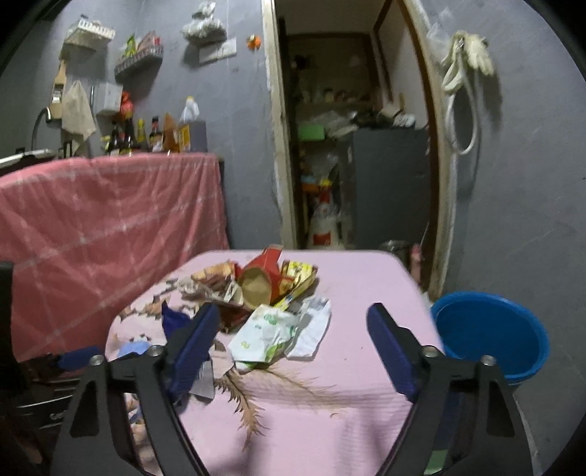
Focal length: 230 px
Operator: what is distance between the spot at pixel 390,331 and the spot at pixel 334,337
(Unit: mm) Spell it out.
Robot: One hundred sixty millimetres
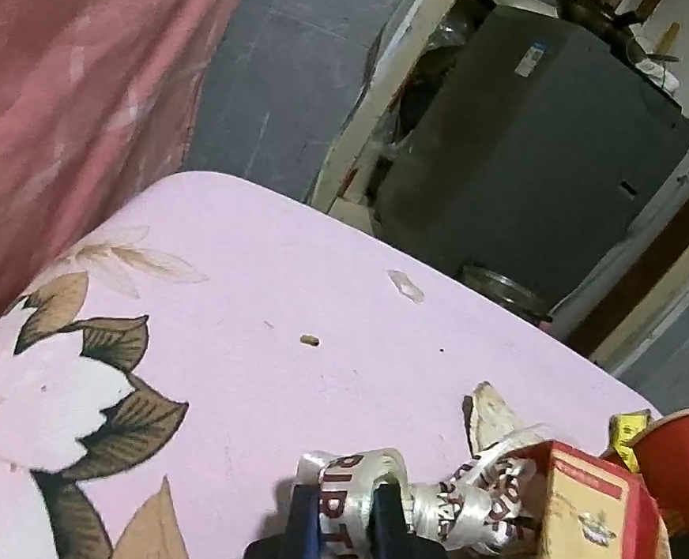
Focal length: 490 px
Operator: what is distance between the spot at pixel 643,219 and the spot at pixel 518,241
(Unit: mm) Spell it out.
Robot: Three hundred ninety-one millimetres
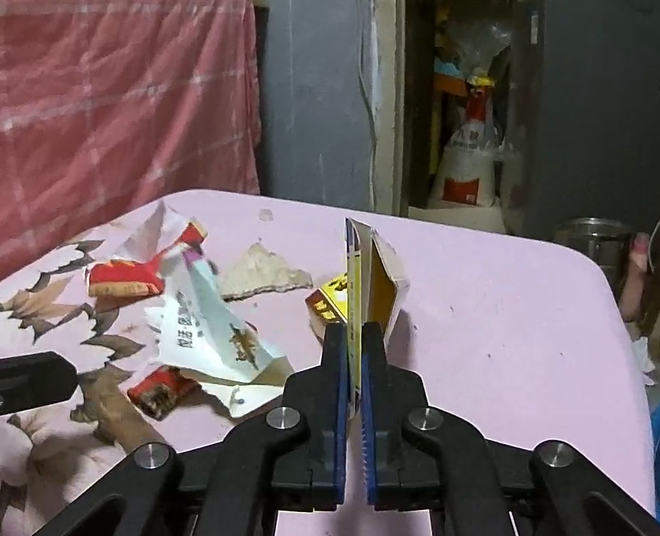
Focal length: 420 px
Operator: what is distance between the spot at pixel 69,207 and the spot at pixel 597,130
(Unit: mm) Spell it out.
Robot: One thousand one hundred fifty-one millimetres
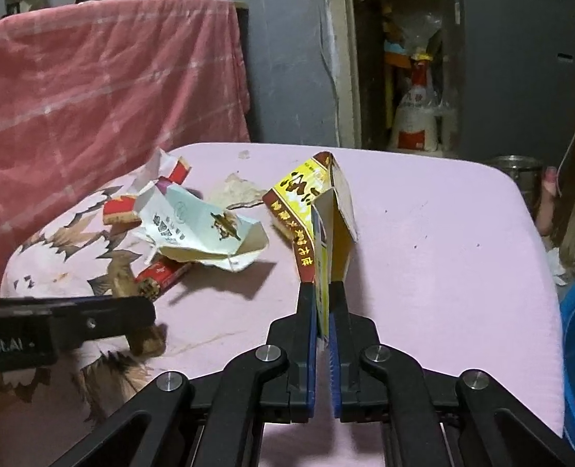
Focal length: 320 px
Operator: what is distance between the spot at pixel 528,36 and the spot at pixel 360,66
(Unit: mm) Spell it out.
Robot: Six hundred thirty-eight millimetres
